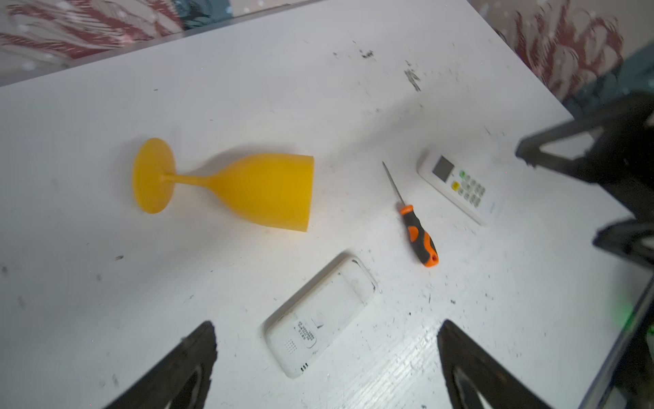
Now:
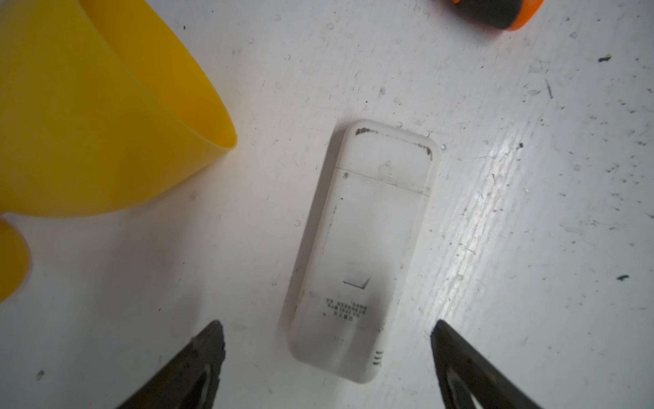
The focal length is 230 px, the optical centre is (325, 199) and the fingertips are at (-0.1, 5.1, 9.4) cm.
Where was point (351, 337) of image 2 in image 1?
[299, 348]
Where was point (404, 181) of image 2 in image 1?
[359, 293]
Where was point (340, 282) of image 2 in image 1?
[310, 317]
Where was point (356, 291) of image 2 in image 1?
[314, 327]
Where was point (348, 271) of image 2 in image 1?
[316, 315]
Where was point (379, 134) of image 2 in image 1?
[360, 267]
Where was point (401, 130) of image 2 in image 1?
[368, 271]
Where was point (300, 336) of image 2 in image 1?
[276, 331]
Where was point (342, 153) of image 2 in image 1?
[342, 264]
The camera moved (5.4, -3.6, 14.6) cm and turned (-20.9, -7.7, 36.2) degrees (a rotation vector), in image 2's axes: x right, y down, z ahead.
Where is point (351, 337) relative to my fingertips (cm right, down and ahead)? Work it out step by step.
In image 1: (299, 348)
Lens distortion: small
Corrected for the turn = (299, 348) rotated by (20.9, 7.7, -36.2) degrees = (387, 234)
Shift in y = 234 - 337 = -103 px
Pixels from centre = 234 - 199 = 35 px
Depth = (focal length · move down - pixels from centre · move ahead) / shift = (230 · (-3.6) - 35 · 14.6) / (-103) = (-828 - 511) / (-103) = -1339 / (-103) = 13.0 cm
Right of the camera ≈ 1.5 cm
Down from the camera ≈ 7.3 cm
From the fingertips = (right, down, depth) - fingertips = (1.5, 7.3, 13.0) - (-0.1, 5.1, 9.4) = (1.6, 2.2, 3.6) cm
Would closing now pinch that exact spot? no
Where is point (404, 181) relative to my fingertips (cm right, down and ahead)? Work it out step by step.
In image 1: (359, 293)
Lens distortion: small, but non-square pixels can throw off triangulation
Depth ≈ 12.3 cm
Right of the camera = (x - centre x) · depth / focal length = (404 - 325) · 12.3 / 230 = 4.2 cm
Down from the camera = (y - centre y) · depth / focal length = (181 - 199) · 12.3 / 230 = -1.0 cm
From the fingertips = (right, down, depth) - fingertips = (4.2, -1.0, 12.3) - (-0.1, 5.1, 9.4) = (4.3, -6.1, 2.9) cm
Would closing now pinch that exact spot? no
